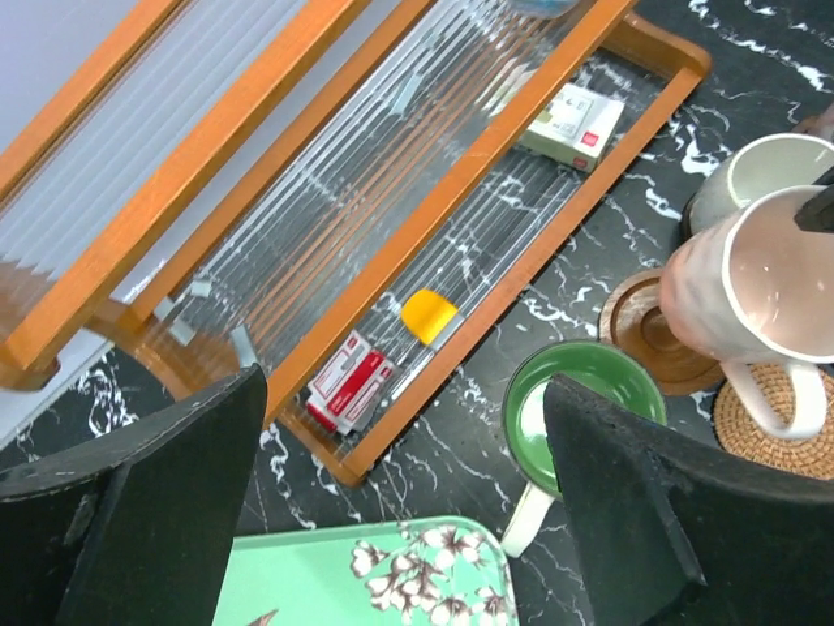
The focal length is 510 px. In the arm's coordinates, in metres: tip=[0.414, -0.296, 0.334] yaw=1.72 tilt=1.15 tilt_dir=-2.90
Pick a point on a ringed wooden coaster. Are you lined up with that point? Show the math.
Ringed wooden coaster: pixel (632, 322)
Going straight down, the gripper lands at: (481, 434)
Offset right in the picture ≈ 0.131 m
Offset up in the picture ≈ 0.092 m
Picture right, in the arm's axes = (cos(yaw), sin(yaw)) = (cos(1.72), sin(1.72)) = (-0.149, 0.989)
Picture up, in the arm's axes = (-sin(yaw), cos(yaw)) = (-0.989, -0.149)
Move = offset right × picture right + offset up × picture up = 0.131 × (-0.149, 0.989) + 0.092 × (-0.989, -0.149) = (-0.111, 0.116) m
Target = tip + move = (0.414, -0.296) + (-0.111, 0.116) = (0.303, -0.180) m
Distance to move = √((-0.111)² + 0.116²) = 0.161 m
Lined up (within 0.02 m)? 0.161 ≥ 0.02, so no
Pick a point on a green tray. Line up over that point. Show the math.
Green tray: pixel (438, 570)
Going straight down, the gripper lands at: (481, 434)
Offset right in the picture ≈ -0.038 m
Offset up in the picture ≈ -0.111 m
Picture right, in the arm's axes = (cos(yaw), sin(yaw)) = (cos(1.72), sin(1.72)) = (-0.149, 0.989)
Picture up, in the arm's axes = (-sin(yaw), cos(yaw)) = (-0.989, -0.149)
Move = offset right × picture right + offset up × picture up = -0.038 × (-0.149, 0.989) + (-0.111) × (-0.989, -0.149) = (0.115, -0.021) m
Target = tip + move = (0.414, -0.296) + (0.115, -0.021) = (0.529, -0.317) m
Distance to move = √(0.115² + (-0.021)²) = 0.117 m
Lined up to begin with (within 0.02 m)? 0.117 ≥ 0.02, so no
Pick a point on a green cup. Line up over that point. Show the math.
Green cup: pixel (603, 368)
Going straight down, the gripper lands at: (481, 434)
Offset right in the picture ≈ 0.092 m
Offset up in the picture ≈ 0.040 m
Picture right, in the arm's axes = (cos(yaw), sin(yaw)) = (cos(1.72), sin(1.72)) = (-0.149, 0.989)
Picture up, in the arm's axes = (-sin(yaw), cos(yaw)) = (-0.989, -0.149)
Move = offset right × picture right + offset up × picture up = 0.092 × (-0.149, 0.989) + 0.040 × (-0.989, -0.149) = (-0.053, 0.085) m
Target = tip + move = (0.414, -0.296) + (-0.053, 0.085) = (0.361, -0.211) m
Distance to move = √((-0.053)² + 0.085²) = 0.100 m
Lined up to begin with (within 0.02 m)? 0.100 ≥ 0.02, so no
